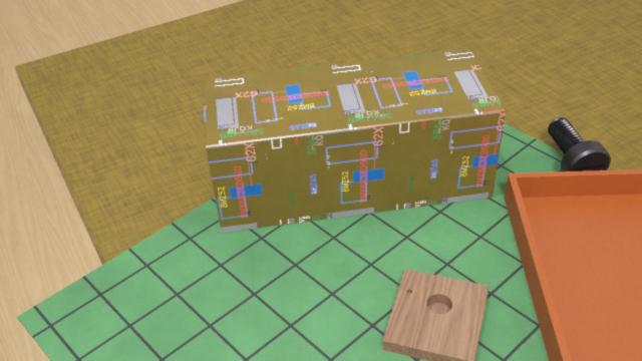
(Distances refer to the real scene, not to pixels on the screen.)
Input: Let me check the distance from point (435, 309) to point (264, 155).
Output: 16.6 centimeters
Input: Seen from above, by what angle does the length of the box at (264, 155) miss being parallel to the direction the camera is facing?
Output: 84 degrees
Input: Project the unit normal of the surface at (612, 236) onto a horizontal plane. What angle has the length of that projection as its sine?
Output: 0 degrees
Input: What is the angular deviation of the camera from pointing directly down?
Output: 49 degrees
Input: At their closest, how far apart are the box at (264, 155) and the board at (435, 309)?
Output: 7.2 centimeters
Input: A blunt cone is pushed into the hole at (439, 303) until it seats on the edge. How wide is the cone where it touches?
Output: 1.8 centimeters
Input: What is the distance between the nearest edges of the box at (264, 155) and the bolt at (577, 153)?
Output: 6.0 centimeters
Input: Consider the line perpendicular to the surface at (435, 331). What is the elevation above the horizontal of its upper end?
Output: 90 degrees
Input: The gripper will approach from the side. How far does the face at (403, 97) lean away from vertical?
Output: 90 degrees
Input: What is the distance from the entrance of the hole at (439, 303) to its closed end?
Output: 0.9 centimeters
